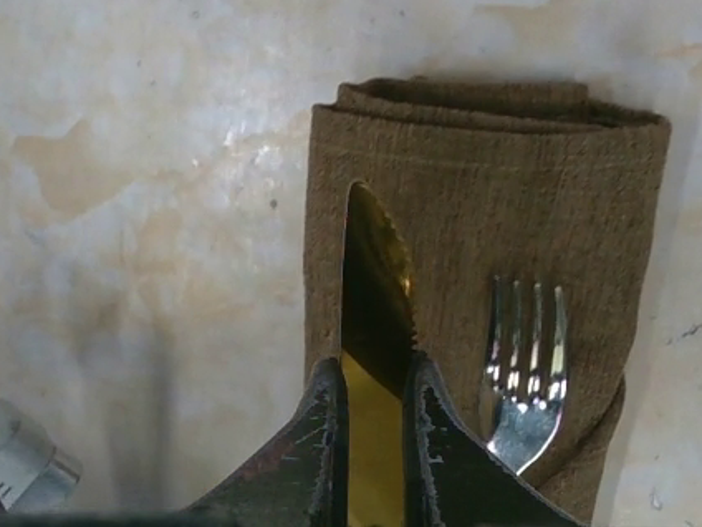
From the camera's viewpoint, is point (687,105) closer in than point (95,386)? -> Yes.
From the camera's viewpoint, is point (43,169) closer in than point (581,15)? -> No.
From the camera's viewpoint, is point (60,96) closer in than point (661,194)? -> No.
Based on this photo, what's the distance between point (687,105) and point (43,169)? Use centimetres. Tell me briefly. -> 19.1 cm or so.
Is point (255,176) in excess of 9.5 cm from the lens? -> Yes.
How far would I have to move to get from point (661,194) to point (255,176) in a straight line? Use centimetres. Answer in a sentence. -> My estimate is 11.3 cm.
